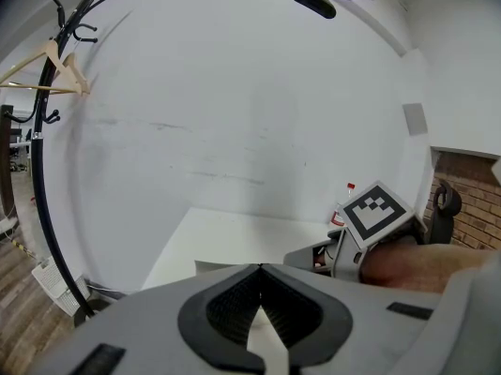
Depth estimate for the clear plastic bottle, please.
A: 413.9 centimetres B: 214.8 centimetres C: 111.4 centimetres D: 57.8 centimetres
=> D
